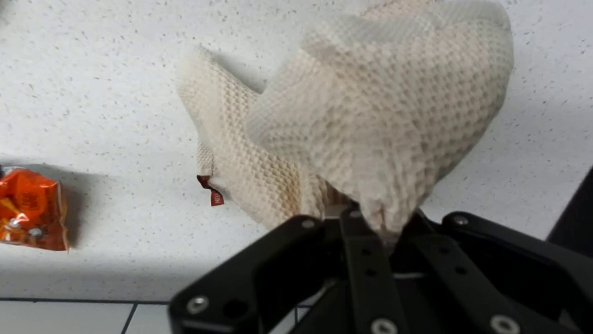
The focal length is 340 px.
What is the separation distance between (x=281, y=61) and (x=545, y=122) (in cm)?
25.8

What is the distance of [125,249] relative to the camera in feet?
1.258

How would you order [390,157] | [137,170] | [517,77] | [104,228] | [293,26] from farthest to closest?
[104,228] → [137,170] → [517,77] → [293,26] → [390,157]

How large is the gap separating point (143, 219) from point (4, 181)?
0.121 metres

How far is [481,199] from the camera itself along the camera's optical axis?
1.211 feet

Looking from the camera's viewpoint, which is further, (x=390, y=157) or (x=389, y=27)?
(x=389, y=27)

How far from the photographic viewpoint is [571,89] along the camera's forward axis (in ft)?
1.015

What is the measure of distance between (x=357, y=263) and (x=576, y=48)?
12.76 inches

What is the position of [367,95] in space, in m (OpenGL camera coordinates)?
(0.026, 0.026, -0.129)

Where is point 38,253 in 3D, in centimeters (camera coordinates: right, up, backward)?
(-29.4, -10.2, -38.1)

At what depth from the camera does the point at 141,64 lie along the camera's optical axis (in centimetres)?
28.3

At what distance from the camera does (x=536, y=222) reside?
388 millimetres

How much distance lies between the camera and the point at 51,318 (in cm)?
40.7

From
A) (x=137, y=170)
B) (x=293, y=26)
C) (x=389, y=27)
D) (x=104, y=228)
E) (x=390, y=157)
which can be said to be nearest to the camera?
(x=390, y=157)

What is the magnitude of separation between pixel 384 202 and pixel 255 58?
7.99 inches

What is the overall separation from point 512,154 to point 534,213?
0.090 meters

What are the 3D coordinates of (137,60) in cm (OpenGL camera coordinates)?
(-13.5, 8.6, -28.1)

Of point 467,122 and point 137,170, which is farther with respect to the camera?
point 137,170

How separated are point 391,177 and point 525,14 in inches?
9.78

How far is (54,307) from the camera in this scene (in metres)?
0.416

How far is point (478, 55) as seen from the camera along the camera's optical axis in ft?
0.427

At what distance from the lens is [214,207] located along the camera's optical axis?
14.16 inches

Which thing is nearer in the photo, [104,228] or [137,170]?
[137,170]
